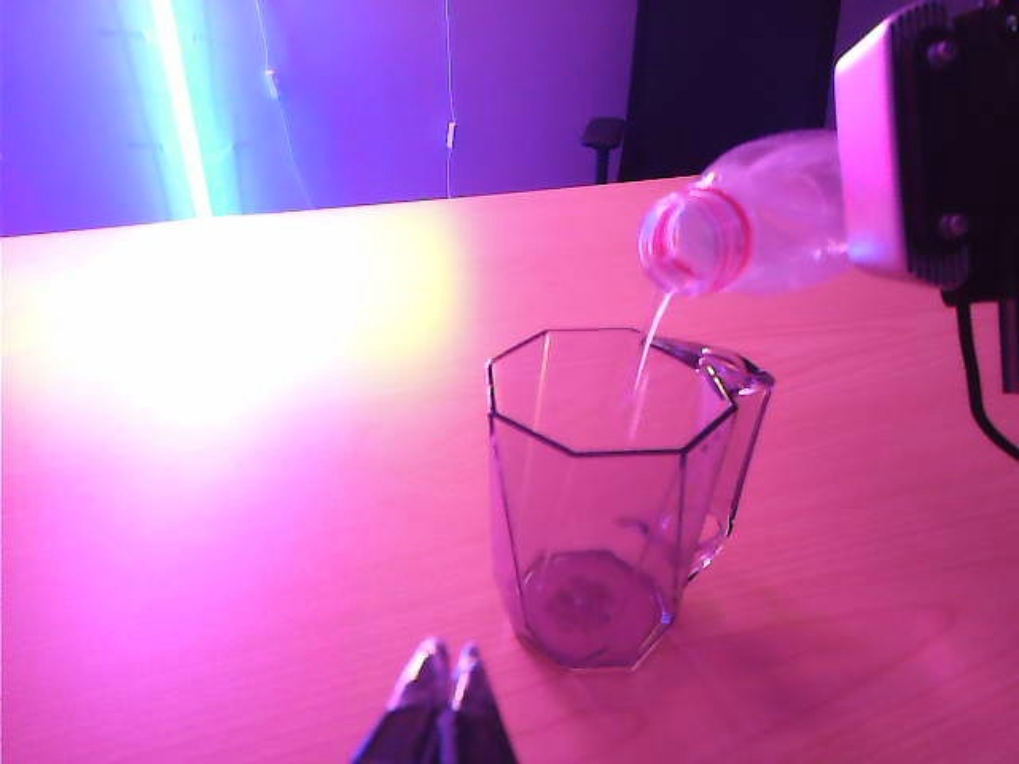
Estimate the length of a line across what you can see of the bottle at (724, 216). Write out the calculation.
True span ≈ 6.1 cm
Edges: (644, 224), (840, 206)
Apparent span = sqrt((840 - 644)^2 + (224 - 206)^2) = 197 px
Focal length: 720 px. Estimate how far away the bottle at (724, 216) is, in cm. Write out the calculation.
Depth = focal length * true span / apparent span = 720 * 6.1 / 197 = 22.3 cm
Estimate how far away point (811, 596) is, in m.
0.293
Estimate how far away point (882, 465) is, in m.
0.368
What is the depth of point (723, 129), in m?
1.718
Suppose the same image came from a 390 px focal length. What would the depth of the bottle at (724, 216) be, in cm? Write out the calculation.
Depth = focal length * true span / apparent span = 390 * 6.1 / 197 = 12.1 cm
